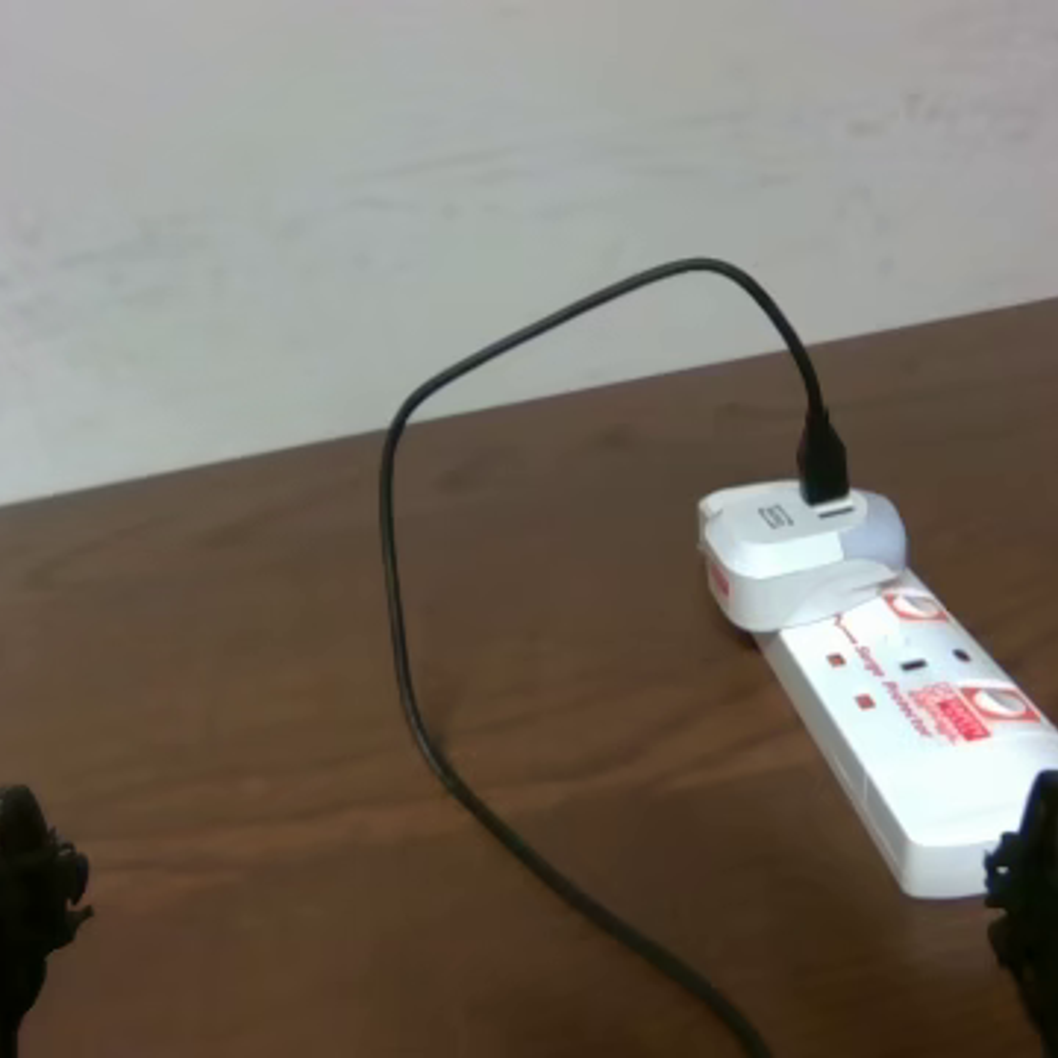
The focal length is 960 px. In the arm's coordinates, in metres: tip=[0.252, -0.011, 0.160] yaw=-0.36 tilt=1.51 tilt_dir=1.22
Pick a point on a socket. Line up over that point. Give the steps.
Socket: at (921, 706)
Spot straight below the gripper: below the picture
Gap right in the picture: about 0.103 m
Gap up in the picture: about 0.170 m
Picture right, in the arm's axes = (cos(yaw), sin(yaw)) = (cos(-0.36), sin(-0.36)) = (0.936, -0.352)
Picture up, in the arm's axes = (-sin(yaw), cos(yaw)) = (0.352, 0.936)
Move = gap right * picture right + gap up * picture up = 0.103 * (0.936, -0.352) + 0.170 * (0.352, 0.936) = (0.156, 0.123) m
Target = tip + move = (0.252, -0.011) + (0.156, 0.123) = (0.408, 0.112) m
Length of the move = sqrt(0.156^2 + 0.123^2) = 0.199 m
Lined up to begin with (within 0.02 m)? 0.199 >= 0.02, so no
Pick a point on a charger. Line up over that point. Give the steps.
Charger: at (783, 556)
Spot straight below the gripper: below the picture
Gap right in the picture: about 0.073 m
Gap up in the picture: about 0.222 m
Picture right, in the arm's axes = (cos(yaw), sin(yaw)) = (cos(-0.36), sin(-0.36)) = (0.936, -0.352)
Picture up, in the arm's axes = (-sin(yaw), cos(yaw)) = (0.352, 0.936)
Move = gap right * picture right + gap up * picture up = 0.073 * (0.936, -0.352) + 0.222 * (0.352, 0.936) = (0.146, 0.182) m
Target = tip + move = (0.252, -0.011) + (0.146, 0.182) = (0.398, 0.171) m
Length of the move = sqrt(0.146^2 + 0.182^2) = 0.233 m
Lined up to begin with (within 0.02 m)? 0.233 >= 0.02, so no
